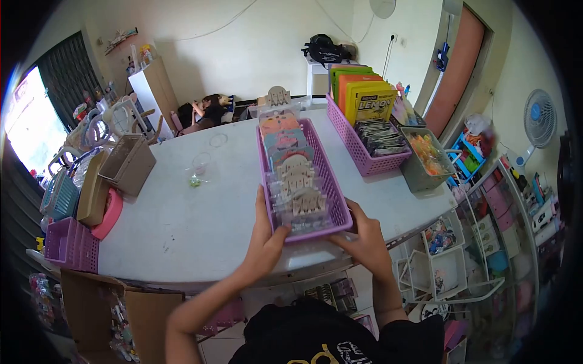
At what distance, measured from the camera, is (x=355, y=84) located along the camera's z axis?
319 mm

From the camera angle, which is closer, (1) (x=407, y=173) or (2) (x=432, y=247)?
(1) (x=407, y=173)

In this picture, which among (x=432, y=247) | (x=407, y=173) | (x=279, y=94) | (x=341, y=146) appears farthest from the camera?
(x=432, y=247)

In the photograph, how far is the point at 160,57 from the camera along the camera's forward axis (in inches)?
59.85

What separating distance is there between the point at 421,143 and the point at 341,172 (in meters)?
0.21

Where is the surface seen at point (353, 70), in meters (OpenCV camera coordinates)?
(0.155, -0.249, 0.364)

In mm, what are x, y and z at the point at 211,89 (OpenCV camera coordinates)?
(-958, -1123, 2042)

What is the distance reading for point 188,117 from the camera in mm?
2096

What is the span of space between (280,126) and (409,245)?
57.97 inches

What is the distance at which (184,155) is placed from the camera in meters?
0.42

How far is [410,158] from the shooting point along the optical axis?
1.109ft

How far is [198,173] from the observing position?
387 mm

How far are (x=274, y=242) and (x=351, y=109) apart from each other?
29.4 cm

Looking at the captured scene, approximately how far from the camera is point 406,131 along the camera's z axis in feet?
1.18

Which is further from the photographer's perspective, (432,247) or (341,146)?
(432,247)

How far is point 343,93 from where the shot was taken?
14.38 inches

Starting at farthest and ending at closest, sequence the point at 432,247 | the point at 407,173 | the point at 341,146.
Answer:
the point at 432,247 → the point at 341,146 → the point at 407,173

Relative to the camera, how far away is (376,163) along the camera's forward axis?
34.5 cm

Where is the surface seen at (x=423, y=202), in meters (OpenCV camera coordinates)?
(0.302, 0.056, 0.334)

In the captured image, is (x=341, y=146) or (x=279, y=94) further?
(x=341, y=146)

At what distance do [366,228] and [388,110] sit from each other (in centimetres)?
28.6

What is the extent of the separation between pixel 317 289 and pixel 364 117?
3.533 ft

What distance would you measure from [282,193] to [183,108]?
2501mm
